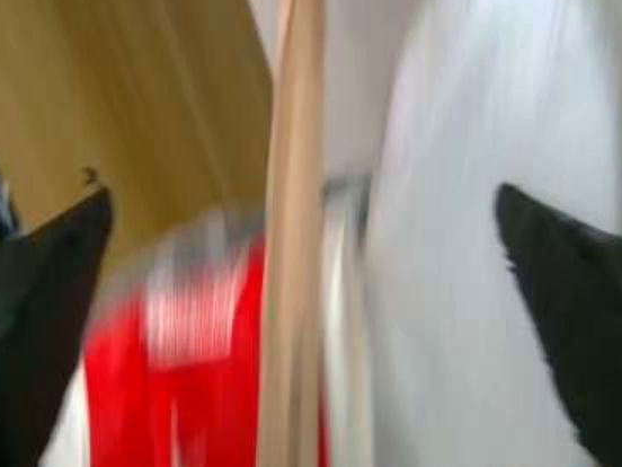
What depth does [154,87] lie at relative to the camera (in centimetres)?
53.1

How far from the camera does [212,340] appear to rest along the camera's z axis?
0.157 meters

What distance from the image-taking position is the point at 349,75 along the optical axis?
3.212 feet

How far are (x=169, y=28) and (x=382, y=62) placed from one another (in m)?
0.476

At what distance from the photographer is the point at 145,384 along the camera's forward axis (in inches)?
6.30

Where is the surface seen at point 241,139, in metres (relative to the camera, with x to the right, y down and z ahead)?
(-0.083, -0.086, 0.655)

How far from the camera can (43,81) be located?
16.35 inches

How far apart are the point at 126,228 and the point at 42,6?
0.154 m

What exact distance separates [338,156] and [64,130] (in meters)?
0.645

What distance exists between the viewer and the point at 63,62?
43.6 centimetres

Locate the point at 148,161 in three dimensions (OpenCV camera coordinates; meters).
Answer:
(-0.154, -0.051, 0.508)

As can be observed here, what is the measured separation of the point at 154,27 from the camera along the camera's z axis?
0.543 metres

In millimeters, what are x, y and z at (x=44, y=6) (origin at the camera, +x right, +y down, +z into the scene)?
(-216, -139, 425)

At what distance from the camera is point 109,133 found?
47.1 cm

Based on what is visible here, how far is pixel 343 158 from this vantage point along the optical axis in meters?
1.033
